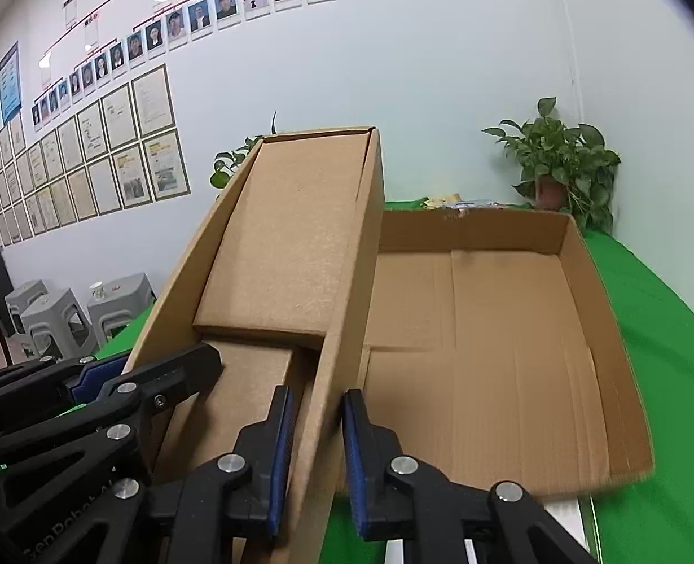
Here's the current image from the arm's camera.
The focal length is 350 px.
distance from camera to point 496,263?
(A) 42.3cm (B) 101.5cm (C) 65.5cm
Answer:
(A)
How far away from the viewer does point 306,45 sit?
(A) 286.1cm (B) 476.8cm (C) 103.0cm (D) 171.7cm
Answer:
(C)
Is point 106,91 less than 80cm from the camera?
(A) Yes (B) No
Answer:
(B)
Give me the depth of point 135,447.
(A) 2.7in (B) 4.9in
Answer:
(A)
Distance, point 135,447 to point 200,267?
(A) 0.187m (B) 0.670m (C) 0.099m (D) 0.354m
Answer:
(C)
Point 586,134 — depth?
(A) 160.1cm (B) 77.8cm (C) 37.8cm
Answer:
(B)
